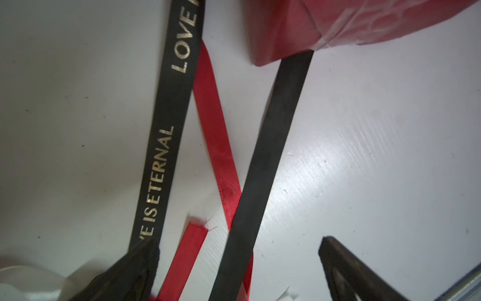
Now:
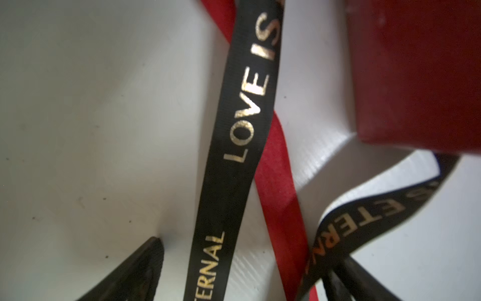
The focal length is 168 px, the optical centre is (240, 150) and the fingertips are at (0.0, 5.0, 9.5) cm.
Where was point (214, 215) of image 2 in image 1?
[166, 113]
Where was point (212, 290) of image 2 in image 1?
[163, 174]
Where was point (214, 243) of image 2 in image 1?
[166, 135]
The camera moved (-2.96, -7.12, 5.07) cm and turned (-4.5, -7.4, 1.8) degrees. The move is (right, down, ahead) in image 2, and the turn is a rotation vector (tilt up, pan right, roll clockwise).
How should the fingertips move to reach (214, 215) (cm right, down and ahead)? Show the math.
Match in image 1: (166, 113)
Lens distortion: small
Without the rotation = (166, 113) rotated by (4.5, 7.4, -1.8) degrees = (188, 103)
Shift in y = 103 − 215 = -112 px
Pixels from centre = 103 − 150 = -47 px
Depth = (focal length × move down − pixels from centre × move ahead) ÷ shift = (168 × (-7.12) − (-47) × 5.07) ÷ (-112) = (-1196.16 − (-238.29)) ÷ (-112) = -957.87 ÷ (-112) = 8.6 cm
Right of the camera ≈ -1.3 cm
Down from the camera ≈ 3.1 cm
From the fingertips = (right, down, depth) − fingertips = (-1.3, 3.1, 8.6) − (0.0, 5.0, 9.5) = (-1.3, -1.9, -0.9) cm
Between the fingers? no
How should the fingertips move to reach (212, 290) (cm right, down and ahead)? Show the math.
Match in image 1: (163, 174)
Lens distortion: small
Without the rotation = (163, 174) rotated by (4.5, 7.4, -1.8) degrees = (189, 162)
Shift in y = 162 − 290 = -128 px
Pixels from centre = 162 − 150 = 12 px
Depth = (focal length × move down − pixels from centre × move ahead) ÷ shift = (168 × (-7.12) − 12 × 5.07) ÷ (-128) = (-1196.16 − 60.84) ÷ (-128) = -1257 ÷ (-128) = 9.8 cm
Right of the camera ≈ -1.6 cm
Down from the camera ≈ 7.7 cm
From the fingertips = (right, down, depth) − fingertips = (-1.6, 7.7, 9.8) − (0.0, 5.0, 9.5) = (-1.6, 2.7, 0.3) cm
Between the fingers? no
